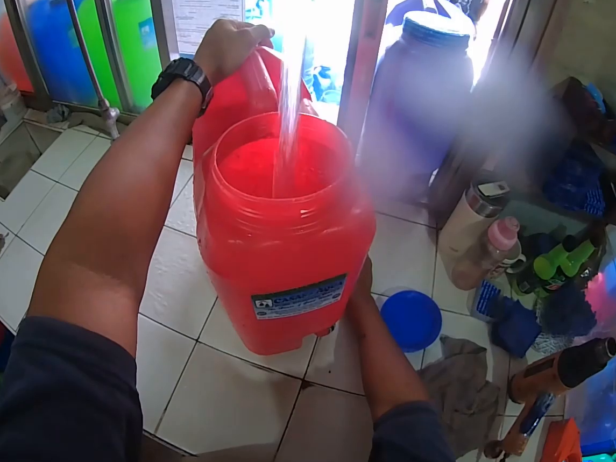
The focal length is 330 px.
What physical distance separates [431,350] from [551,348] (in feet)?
1.03

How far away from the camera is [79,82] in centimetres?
80.9

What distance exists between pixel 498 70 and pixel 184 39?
2.149 ft

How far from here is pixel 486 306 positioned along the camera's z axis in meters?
0.61

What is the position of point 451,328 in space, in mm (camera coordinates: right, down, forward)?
(282, 197, 590)

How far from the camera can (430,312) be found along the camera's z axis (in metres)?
0.56

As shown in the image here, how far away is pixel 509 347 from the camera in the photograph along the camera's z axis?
56.2cm

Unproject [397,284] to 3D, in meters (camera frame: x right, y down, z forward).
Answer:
(0.181, 0.110, 0.652)

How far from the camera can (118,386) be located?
0.14m

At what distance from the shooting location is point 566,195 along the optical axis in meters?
0.42

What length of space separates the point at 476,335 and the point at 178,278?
0.61 metres

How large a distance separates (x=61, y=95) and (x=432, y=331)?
1282 millimetres

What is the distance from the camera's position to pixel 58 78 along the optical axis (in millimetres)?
796

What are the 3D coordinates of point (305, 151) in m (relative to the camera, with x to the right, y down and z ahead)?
(-0.002, -0.065, 0.264)

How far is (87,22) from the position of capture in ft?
2.25

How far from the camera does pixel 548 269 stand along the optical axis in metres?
0.56
